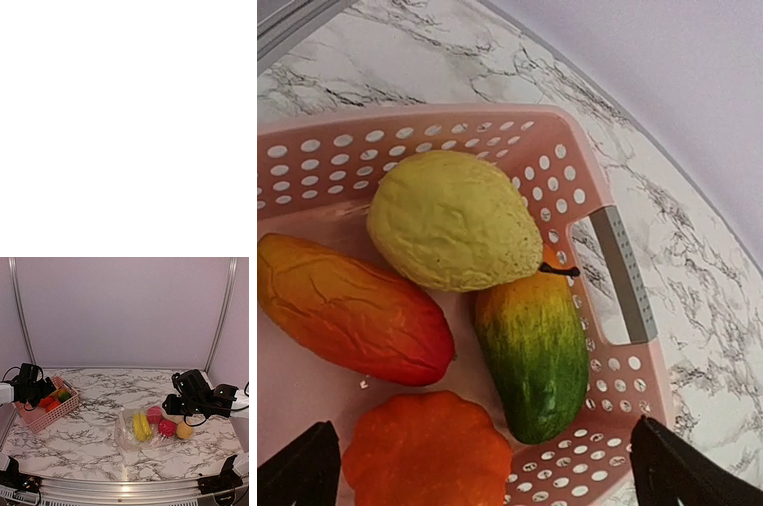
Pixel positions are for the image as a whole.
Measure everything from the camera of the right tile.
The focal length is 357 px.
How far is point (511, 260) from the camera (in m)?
0.168
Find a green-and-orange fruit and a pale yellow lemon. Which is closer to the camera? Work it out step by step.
Green-and-orange fruit: at (533, 353), depth ≈ 18.4 cm
Pale yellow lemon: at (449, 221), depth ≈ 15.9 cm
Compare the depths: 15.9 < 18.4
Answer: pale yellow lemon
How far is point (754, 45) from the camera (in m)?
0.246
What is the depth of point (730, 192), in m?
0.416
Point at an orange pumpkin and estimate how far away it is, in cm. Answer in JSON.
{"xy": [428, 448], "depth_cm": 13.8}
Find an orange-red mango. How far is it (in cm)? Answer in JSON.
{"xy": [350, 310], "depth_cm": 14.9}
